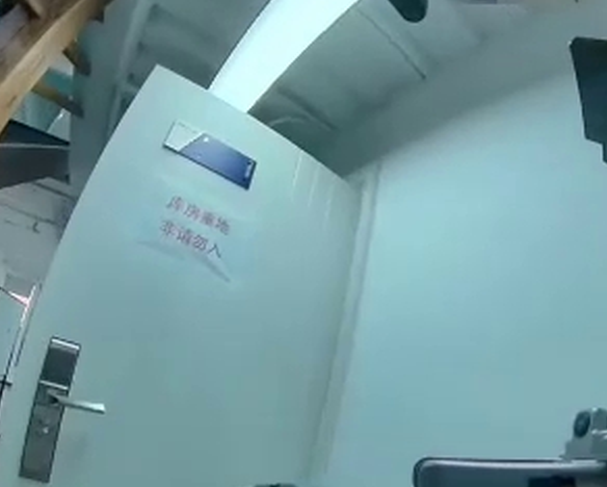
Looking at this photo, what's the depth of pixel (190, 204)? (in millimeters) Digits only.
875

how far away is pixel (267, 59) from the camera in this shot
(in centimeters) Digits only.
114.6

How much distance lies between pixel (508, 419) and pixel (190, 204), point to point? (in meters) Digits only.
0.969

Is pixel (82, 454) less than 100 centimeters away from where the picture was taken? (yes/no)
yes

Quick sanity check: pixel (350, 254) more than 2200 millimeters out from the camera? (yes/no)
no

